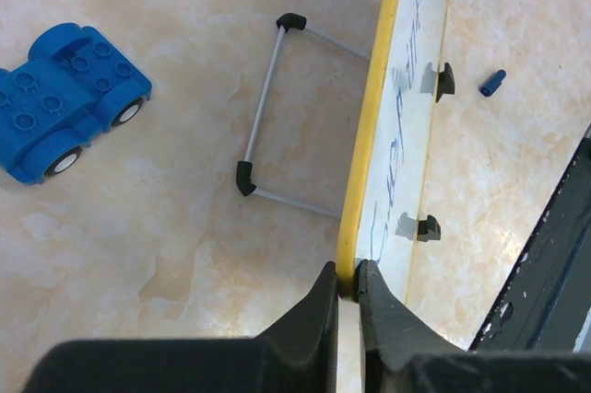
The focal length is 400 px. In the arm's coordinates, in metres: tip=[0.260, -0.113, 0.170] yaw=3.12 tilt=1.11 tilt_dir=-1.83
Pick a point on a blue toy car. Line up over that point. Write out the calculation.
Blue toy car: at (32, 110)
Spot straight below the gripper: (256, 282)
Offset right in the picture ≈ -0.134 m
Offset up in the picture ≈ 0.086 m
Picture right, in the arm's axes = (cos(yaw), sin(yaw)) = (cos(3.12), sin(3.12)) = (-1.000, 0.022)
Picture up, in the arm's axes = (-sin(yaw), cos(yaw)) = (-0.022, -1.000)
Move = offset right × picture right + offset up × picture up = -0.134 × (-1.000, 0.022) + 0.086 × (-0.022, -1.000) = (0.132, -0.089) m
Goal = tip + move = (0.260, -0.113) + (0.132, -0.089) = (0.392, -0.202) m
Distance to move = √(0.132² + (-0.089)²) = 0.159 m
Already lined up (within 0.02 m)? 0.159 ≥ 0.02, so no
